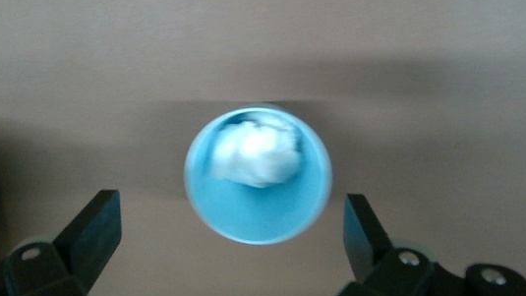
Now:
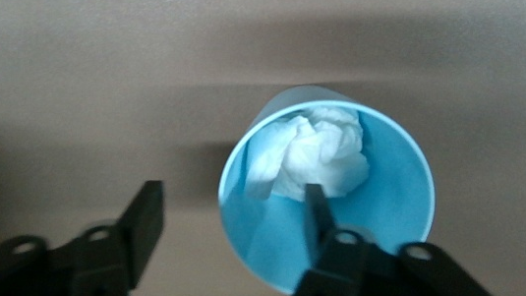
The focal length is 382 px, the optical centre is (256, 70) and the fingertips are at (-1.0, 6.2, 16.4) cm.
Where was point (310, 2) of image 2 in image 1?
[265, 42]
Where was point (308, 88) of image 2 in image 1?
[261, 104]
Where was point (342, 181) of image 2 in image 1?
[280, 170]
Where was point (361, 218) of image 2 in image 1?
[291, 200]
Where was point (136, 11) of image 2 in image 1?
[138, 44]
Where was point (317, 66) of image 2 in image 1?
[270, 89]
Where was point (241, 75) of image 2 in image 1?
[213, 94]
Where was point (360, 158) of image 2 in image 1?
[294, 154]
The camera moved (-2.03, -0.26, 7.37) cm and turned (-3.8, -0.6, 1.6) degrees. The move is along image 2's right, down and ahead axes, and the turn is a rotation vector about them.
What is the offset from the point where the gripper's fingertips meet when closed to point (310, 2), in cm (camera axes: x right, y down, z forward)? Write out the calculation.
Same point in image 1: (265, 42)
Lens distortion: small
Corrected for the turn = (265, 42) rotated by (3.8, 0.6, -1.6) degrees = (268, 16)
Disparity in x = 268 − 310 = -42 px
Pixels from centre = 268 − 256 = 12 px
Depth = (focal length × move right − pixels from centre × move ahead) ÷ disparity = (382 × (-2.03) − 12 × 7.37) ÷ (-42) = (-775.46 − 88.44) ÷ (-42) = -863.9 ÷ (-42) = 20.6 cm
Right of the camera = (x − centre x) × depth ÷ focal length = (310 − 256) × 20.6 ÷ 382 = 2.9 cm
Down from the camera = (y − centre y) × depth ÷ focal length = (2 − 70) × 20.6 ÷ 382 = -3.7 cm
From the fingertips = (right, down, depth) − fingertips = (2.9, -3.7, 20.6) − (-1.0, 6.2, 16.4) = (3.9, -9.9, 4.2) cm
Between the fingers? no
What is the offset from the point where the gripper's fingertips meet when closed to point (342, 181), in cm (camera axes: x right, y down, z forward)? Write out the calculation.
Same point in image 1: (280, 170)
Lens distortion: small
Corrected for the turn = (280, 170) rotated by (3.8, 0.6, -1.6) degrees = (286, 143)
Disparity in x = 286 − 342 = -56 px
Pixels from centre = 286 − 256 = 30 px
Depth = (focal length × move right − pixels from centre × move ahead) ÷ disparity = (382 × (-2.03) − 30 × 7.37) ÷ (-56) = (-775.46 − 221.1) ÷ (-56) = -996.56 ÷ (-56) = 17.8 cm
Right of the camera = (x − centre x) × depth ÷ focal length = (342 − 256) × 17.8 ÷ 382 = 4.0 cm
Down from the camera = (y − centre y) × depth ÷ focal length = (181 − 70) × 17.8 ÷ 382 = 5.2 cm
From the fingertips = (right, down, depth) − fingertips = (4.0, 5.2, 17.8) − (-1.0, 6.2, 16.4) = (5.0, -1.0, 1.4) cm
Between the fingers? no
